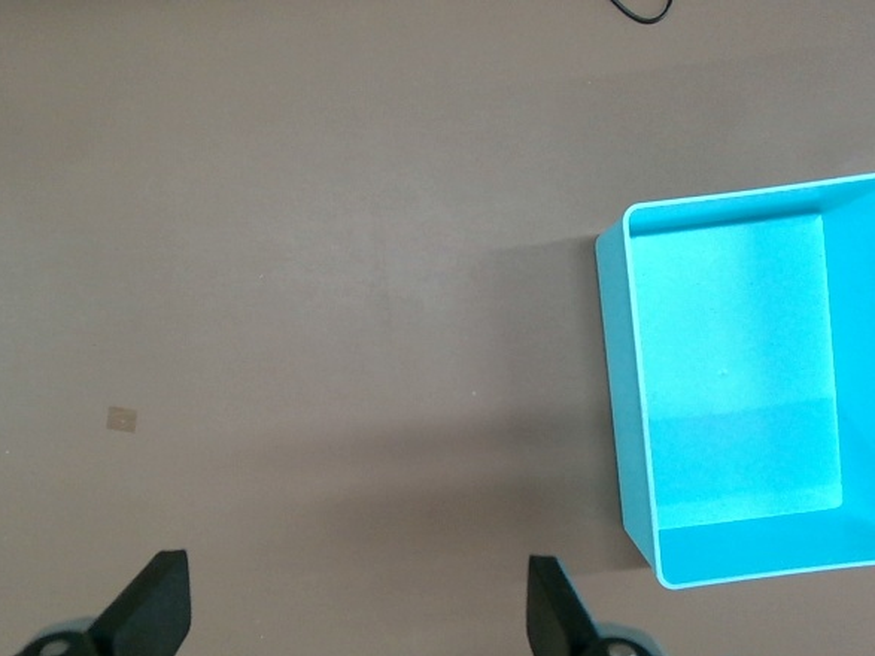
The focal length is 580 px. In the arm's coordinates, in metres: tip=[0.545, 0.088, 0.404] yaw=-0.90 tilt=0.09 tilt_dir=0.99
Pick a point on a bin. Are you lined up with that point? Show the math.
Bin: pixel (616, 388)
Going straight down, the gripper lands at: (398, 407)
Gap right in the image ≈ 0.206 m
Gap up in the image ≈ 0.018 m
Image right, in the arm's axes = (cos(yaw), sin(yaw)) = (cos(-0.90), sin(-0.90)) = (0.622, -0.783)
Image up, in the arm's axes = (-sin(yaw), cos(yaw)) = (0.783, 0.622)
Move = gap right × image right + gap up × image up = 0.206 × (0.622, -0.783) + 0.018 × (0.783, 0.622) = (0.142, -0.150) m
Target = tip + move = (0.545, 0.088) + (0.142, -0.150) = (0.687, -0.062) m
Length of the move = √(0.142² + (-0.150)²) = 0.207 m
Lined up (within 0.02 m)? 0.207 ≥ 0.02, so no
